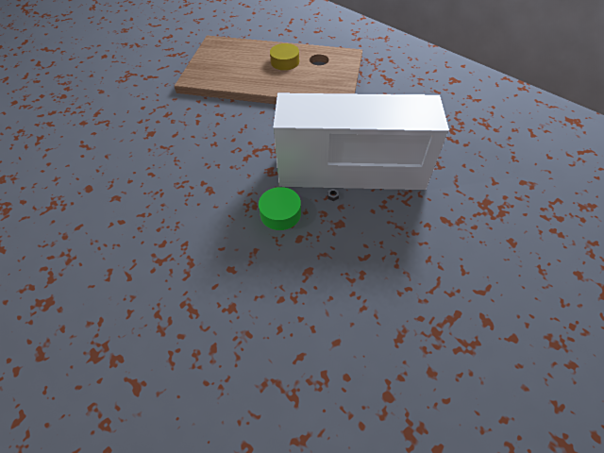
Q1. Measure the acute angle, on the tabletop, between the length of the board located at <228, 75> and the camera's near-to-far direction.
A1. 78°

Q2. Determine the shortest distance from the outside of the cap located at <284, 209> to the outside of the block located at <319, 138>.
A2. 1.4 cm

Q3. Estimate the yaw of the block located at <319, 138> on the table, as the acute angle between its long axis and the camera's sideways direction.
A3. 2°

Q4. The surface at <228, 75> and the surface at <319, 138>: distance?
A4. 20.1 cm

